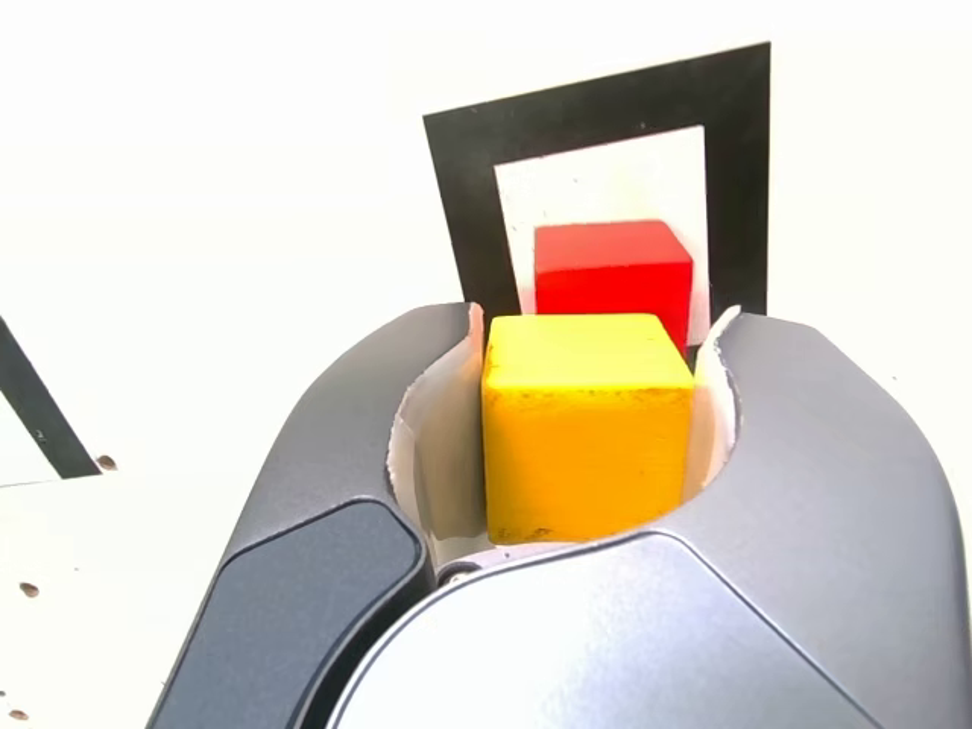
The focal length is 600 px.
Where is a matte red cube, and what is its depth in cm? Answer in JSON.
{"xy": [596, 266], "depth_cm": 15.1}
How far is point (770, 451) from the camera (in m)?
0.070
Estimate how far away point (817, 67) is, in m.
0.161
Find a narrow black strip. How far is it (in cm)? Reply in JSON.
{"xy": [22, 386], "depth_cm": 23.1}
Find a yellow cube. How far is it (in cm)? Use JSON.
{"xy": [585, 391], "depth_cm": 10.5}
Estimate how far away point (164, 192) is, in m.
0.191
